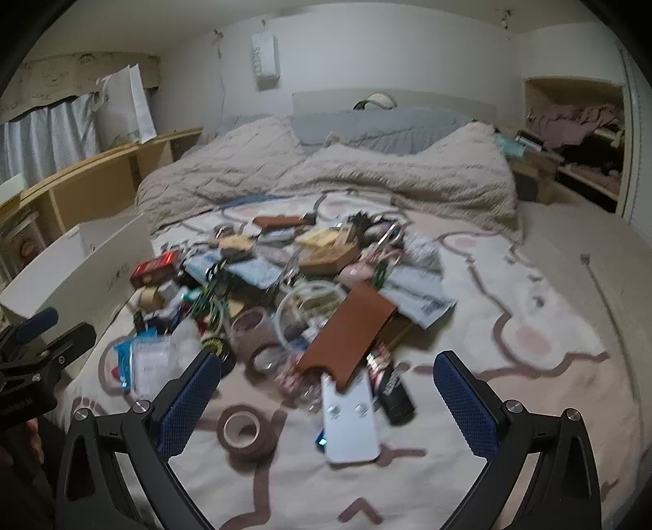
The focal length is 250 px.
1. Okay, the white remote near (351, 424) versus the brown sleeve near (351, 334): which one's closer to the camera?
The white remote sits closer.
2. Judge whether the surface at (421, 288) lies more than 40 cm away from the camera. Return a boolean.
false
